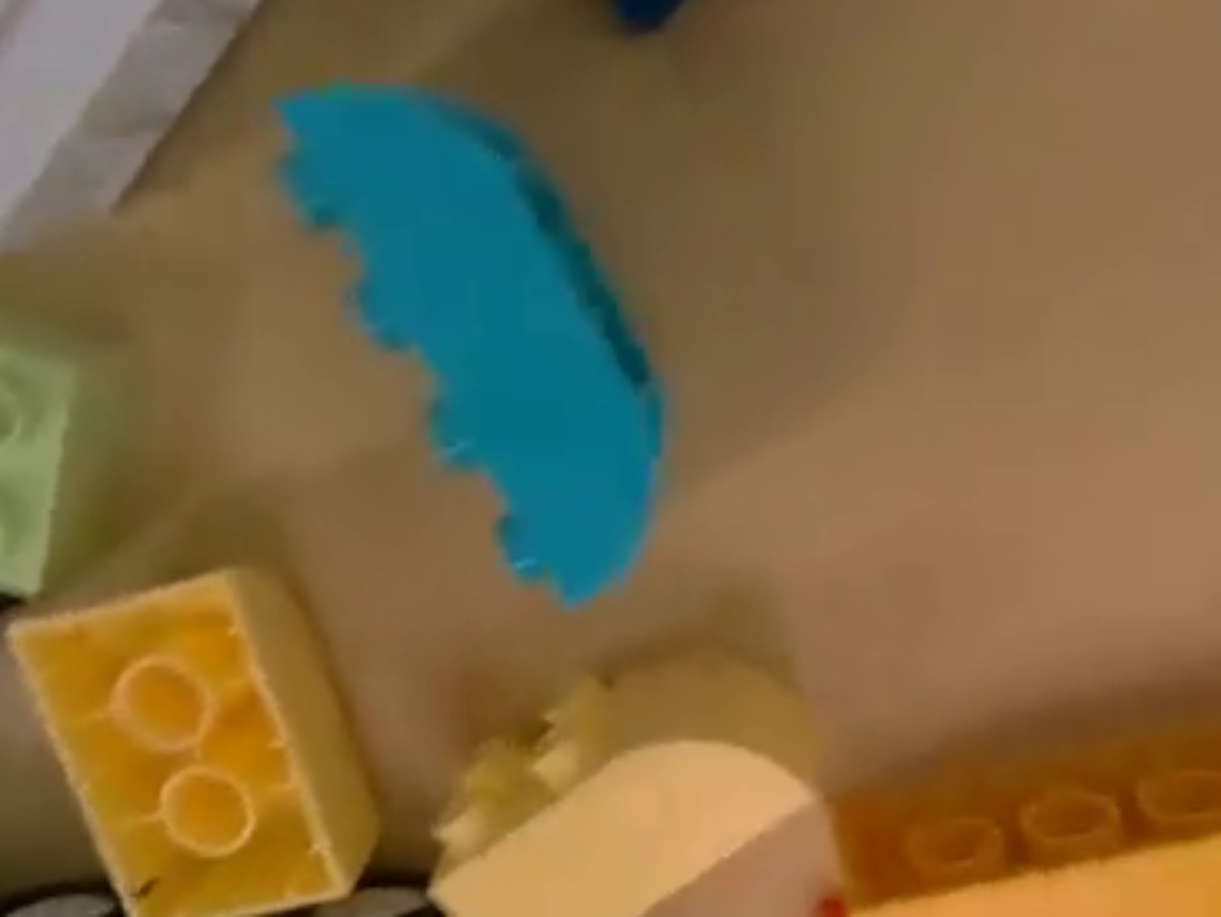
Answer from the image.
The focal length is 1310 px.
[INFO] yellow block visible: yes
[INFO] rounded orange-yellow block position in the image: 1089,861
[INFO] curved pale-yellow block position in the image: 625,808
